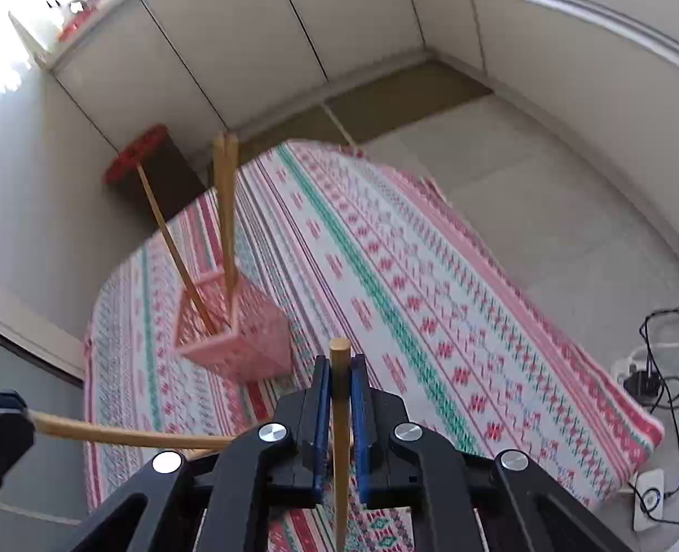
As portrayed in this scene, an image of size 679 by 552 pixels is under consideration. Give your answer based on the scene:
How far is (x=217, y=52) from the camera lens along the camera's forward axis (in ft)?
2.887

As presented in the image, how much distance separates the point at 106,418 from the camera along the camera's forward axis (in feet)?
1.254

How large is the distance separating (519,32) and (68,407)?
118.4 cm

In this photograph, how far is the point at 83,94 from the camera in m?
0.788

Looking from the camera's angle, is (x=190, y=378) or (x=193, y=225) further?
(x=193, y=225)

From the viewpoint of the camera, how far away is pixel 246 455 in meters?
0.065

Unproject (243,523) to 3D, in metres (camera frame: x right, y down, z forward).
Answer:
(-0.017, 0.043, 0.047)

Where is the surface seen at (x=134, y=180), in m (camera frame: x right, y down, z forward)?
(-0.614, -0.289, 0.862)

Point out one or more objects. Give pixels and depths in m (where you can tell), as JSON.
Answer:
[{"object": "patterned cloth", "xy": [401, 272], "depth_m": 0.346}, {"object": "pink lattice holder", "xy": [235, 327], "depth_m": 0.252}, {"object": "chopstick", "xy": [338, 449]}]

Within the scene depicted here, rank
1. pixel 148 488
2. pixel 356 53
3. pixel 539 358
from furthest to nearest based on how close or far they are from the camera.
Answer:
pixel 356 53 → pixel 539 358 → pixel 148 488

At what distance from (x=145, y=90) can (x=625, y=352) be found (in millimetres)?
1441

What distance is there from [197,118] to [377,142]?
64.9 centimetres

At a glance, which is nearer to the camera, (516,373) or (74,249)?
(516,373)

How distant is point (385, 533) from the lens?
0.704 feet

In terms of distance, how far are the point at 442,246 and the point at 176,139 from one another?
1.114 m

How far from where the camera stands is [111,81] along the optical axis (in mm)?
808

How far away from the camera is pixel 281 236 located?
1.452 ft

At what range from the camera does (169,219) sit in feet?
3.361
